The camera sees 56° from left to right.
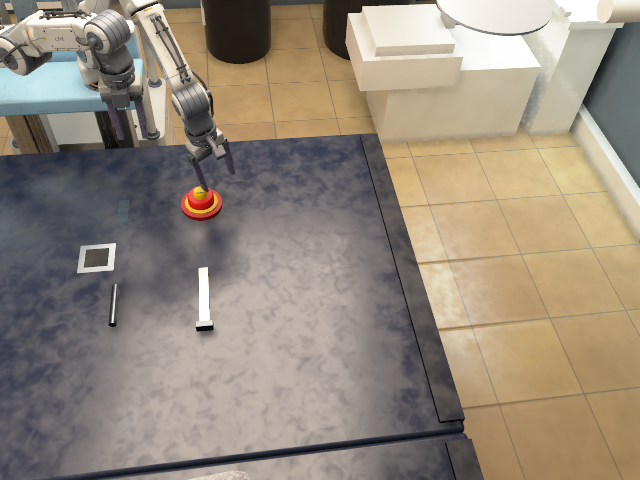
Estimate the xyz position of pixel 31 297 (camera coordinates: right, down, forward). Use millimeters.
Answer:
(-624, 124, 1306)

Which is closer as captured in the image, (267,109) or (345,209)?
(345,209)

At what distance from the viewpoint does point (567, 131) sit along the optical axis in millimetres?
3174

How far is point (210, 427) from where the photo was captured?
113.9 cm

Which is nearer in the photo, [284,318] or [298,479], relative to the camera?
[298,479]

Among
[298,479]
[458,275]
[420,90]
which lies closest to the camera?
[298,479]

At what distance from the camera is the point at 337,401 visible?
3.883 feet

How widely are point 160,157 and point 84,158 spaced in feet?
0.645

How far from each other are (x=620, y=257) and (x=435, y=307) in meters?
0.902

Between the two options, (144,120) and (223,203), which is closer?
(144,120)

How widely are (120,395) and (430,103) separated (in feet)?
7.184

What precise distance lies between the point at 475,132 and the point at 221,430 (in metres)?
2.378

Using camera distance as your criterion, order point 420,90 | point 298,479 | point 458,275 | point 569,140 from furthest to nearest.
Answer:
point 569,140
point 420,90
point 458,275
point 298,479

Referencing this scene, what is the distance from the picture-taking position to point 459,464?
43.48 inches

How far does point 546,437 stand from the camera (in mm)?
2113

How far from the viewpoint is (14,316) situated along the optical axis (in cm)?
127.4

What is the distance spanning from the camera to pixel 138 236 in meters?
1.428

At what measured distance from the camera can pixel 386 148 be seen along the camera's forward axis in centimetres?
304.9

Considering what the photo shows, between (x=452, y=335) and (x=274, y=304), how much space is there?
1233mm

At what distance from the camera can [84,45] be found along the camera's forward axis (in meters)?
1.126

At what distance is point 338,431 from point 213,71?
268.7 centimetres

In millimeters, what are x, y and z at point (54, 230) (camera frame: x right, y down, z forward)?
(-628, -22, 1428)

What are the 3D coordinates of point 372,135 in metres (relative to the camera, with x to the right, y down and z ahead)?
(0.146, -0.291, 1.684)
